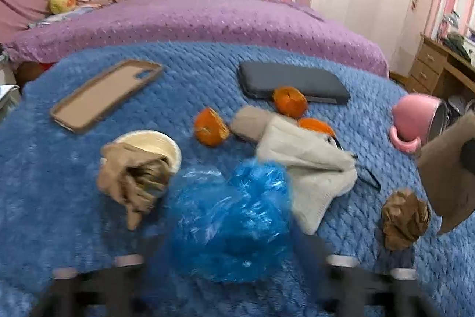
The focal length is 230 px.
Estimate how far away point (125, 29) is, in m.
0.747
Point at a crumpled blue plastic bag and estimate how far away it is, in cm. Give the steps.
Pixel: (230, 217)
Opposite edges: (164, 222), (293, 220)
Size in the image = √((293 - 164)² + (222 - 220)²) = 129 px
Real size ≈ 6.2 cm
Depth = focal length · real size / size in the image = 230 · 6.2 / 129 = 11.1 cm
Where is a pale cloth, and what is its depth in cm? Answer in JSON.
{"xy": [303, 162], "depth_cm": 16.0}
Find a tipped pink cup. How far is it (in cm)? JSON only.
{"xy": [414, 121], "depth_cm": 21.8}
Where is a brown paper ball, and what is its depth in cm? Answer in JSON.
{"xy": [405, 217], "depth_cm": 12.2}
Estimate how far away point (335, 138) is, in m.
0.202
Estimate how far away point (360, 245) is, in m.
0.139
